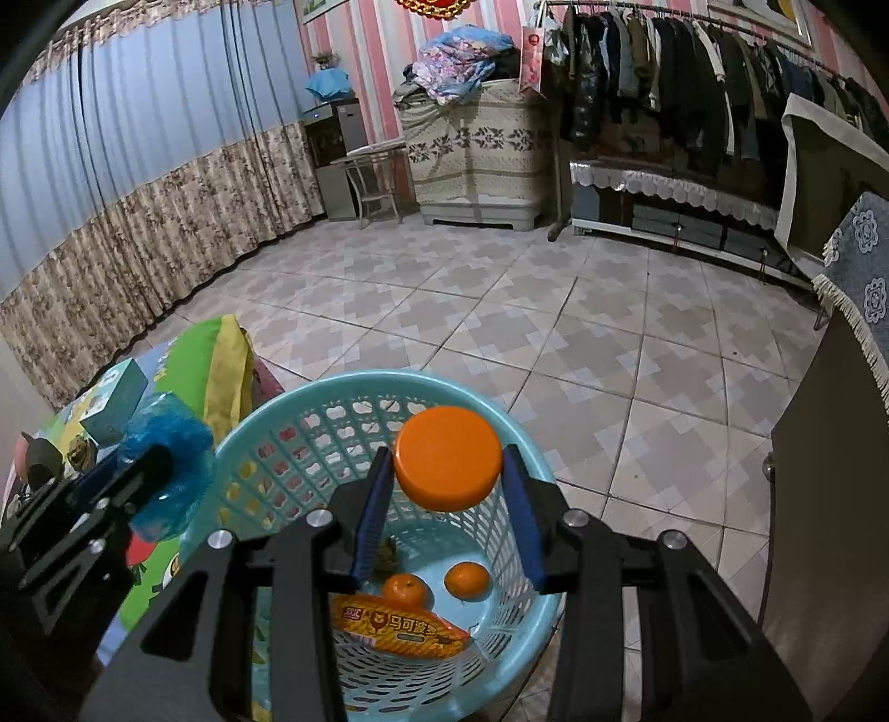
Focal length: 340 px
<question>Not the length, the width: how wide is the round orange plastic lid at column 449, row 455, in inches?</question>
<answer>Close to 1.5 in.</answer>
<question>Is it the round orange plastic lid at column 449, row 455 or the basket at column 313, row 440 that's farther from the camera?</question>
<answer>The basket is the more distant one.</answer>
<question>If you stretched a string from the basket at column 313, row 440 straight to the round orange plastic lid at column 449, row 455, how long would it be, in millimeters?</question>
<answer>Looks like 201 mm.</answer>
